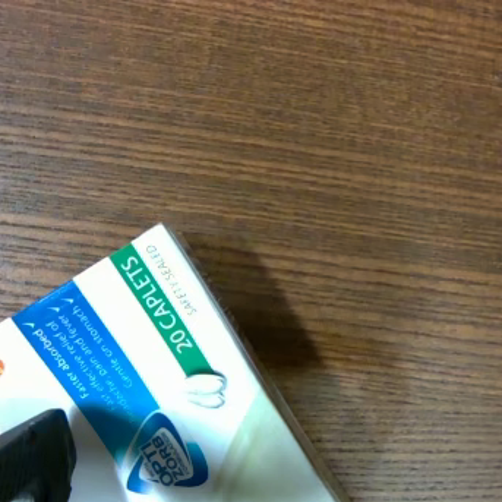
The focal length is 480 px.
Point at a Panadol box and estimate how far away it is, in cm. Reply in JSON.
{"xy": [122, 351], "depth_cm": 9.7}
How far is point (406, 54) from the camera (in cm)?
13.5
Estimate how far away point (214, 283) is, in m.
0.124
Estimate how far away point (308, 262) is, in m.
0.128
